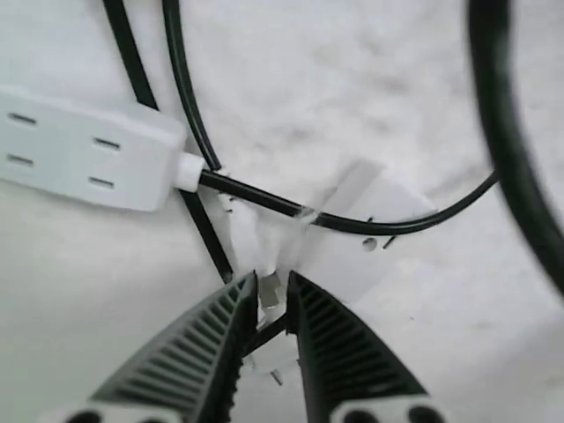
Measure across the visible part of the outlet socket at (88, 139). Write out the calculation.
Real size: about 3.1 cm
Edge pixels: (81, 199), (94, 101)
Apparent size = sqrt((94 - 81)^2 + (199 - 101)^2) = 99 px
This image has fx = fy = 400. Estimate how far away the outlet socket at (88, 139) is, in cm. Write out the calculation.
Depth = focal length * real size / apparent size = 400 * 3.1 / 99 = 12.5 cm
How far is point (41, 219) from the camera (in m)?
0.16
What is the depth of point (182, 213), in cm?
16.1
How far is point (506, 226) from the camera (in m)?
0.19
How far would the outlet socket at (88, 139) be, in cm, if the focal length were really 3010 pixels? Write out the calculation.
Depth = focal length * real size / apparent size = 3010 * 3.1 / 99 = 94.3 cm
